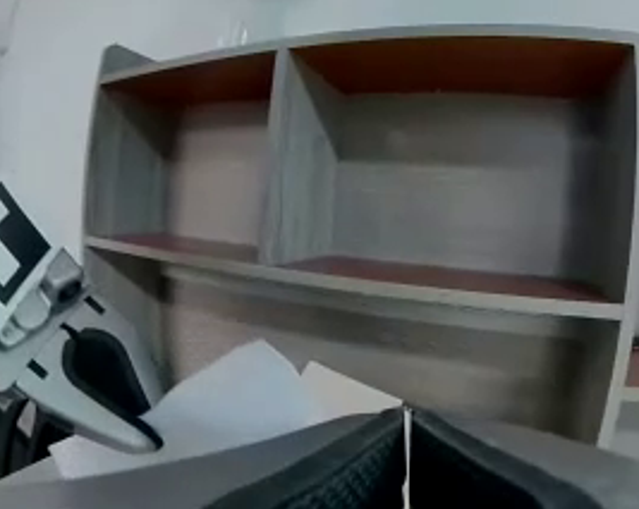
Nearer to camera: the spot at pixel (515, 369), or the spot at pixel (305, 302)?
the spot at pixel (515, 369)

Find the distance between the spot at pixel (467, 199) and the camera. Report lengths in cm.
approximately 37.2 centimetres

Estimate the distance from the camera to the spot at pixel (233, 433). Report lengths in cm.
approximately 19.9 centimetres

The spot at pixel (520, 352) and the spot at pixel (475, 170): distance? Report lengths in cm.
approximately 21.0 centimetres

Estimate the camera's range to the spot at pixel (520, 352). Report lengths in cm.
approximately 34.7 centimetres

